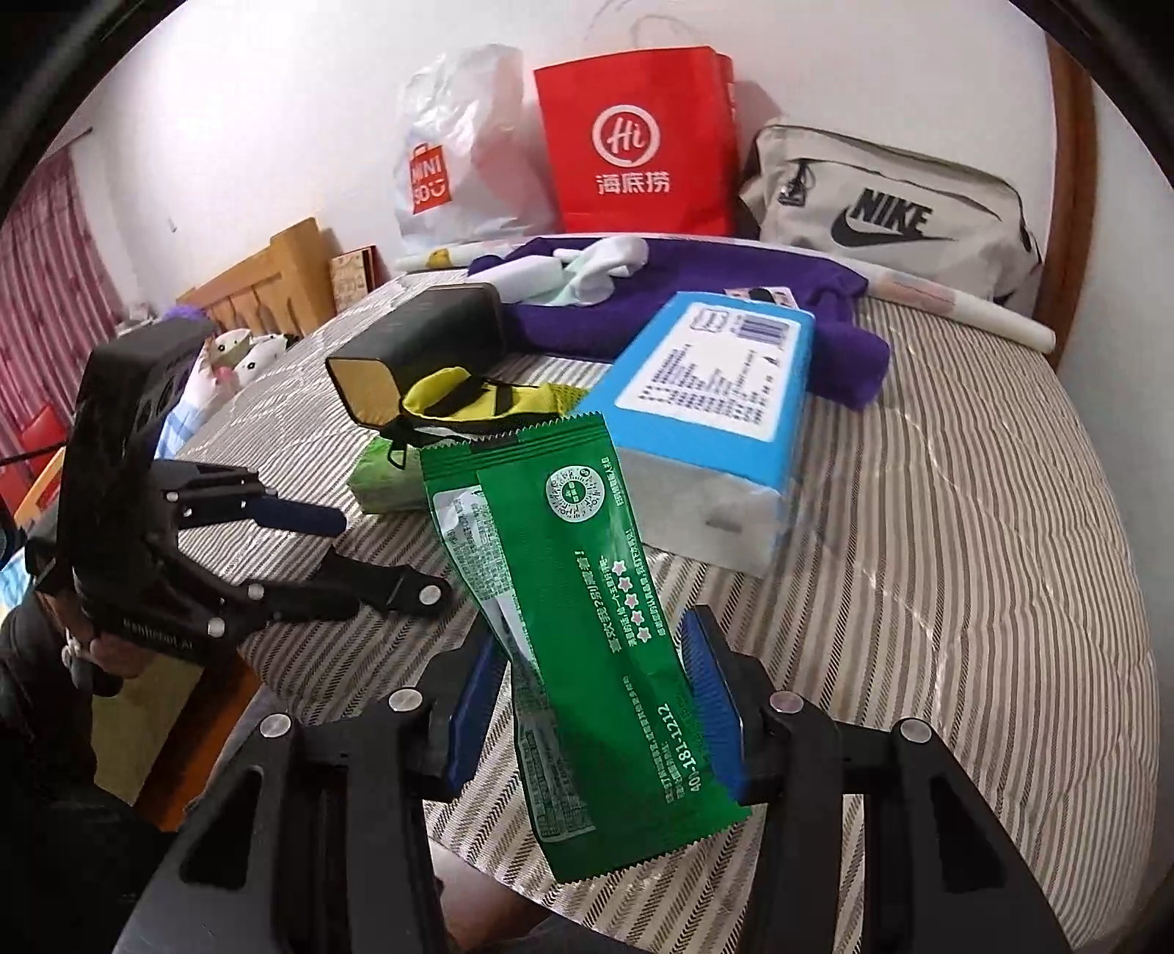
Suppose the striped bed cover at (952, 577) gets flicked horizontally so it leaves the picture as soon as possible. Does it go left or right? Return JSON. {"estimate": "right"}
If this picture were projected onto a screen, which side would the striped bed cover at (952, 577) be on for the audience in front: right or left? Return JSON. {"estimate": "right"}
